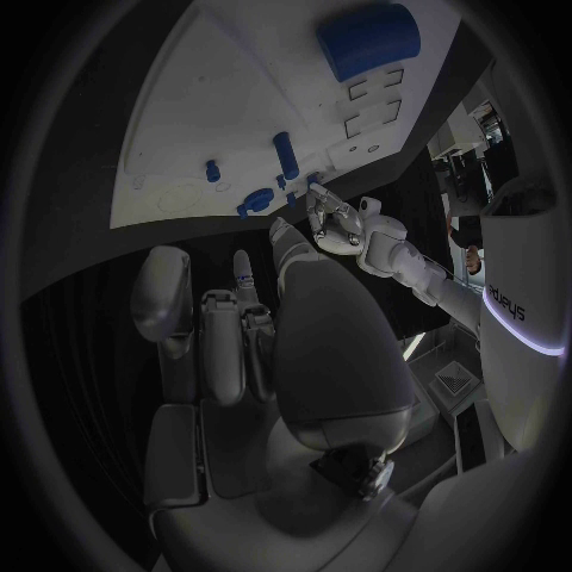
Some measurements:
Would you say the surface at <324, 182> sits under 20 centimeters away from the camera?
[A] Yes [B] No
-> B
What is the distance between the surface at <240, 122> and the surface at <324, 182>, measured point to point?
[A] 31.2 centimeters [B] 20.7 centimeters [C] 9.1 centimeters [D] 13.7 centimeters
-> A
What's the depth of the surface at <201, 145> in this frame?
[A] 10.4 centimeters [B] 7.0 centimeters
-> A
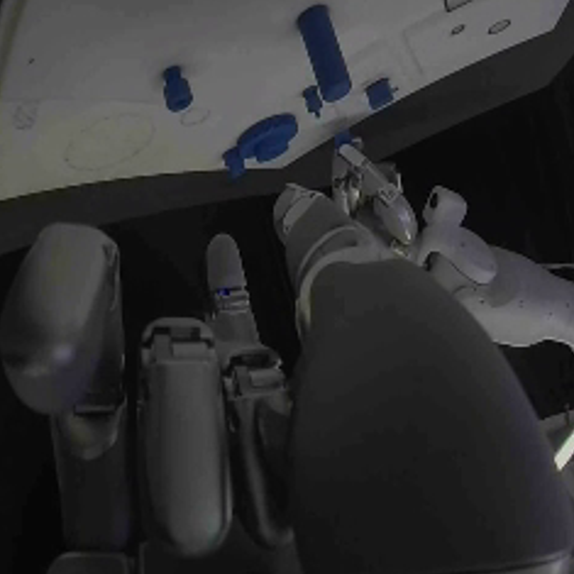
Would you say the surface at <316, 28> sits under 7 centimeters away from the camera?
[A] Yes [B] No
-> B
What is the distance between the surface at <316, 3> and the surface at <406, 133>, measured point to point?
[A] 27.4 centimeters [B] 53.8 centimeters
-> B
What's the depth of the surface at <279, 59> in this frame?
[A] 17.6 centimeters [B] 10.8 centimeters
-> A
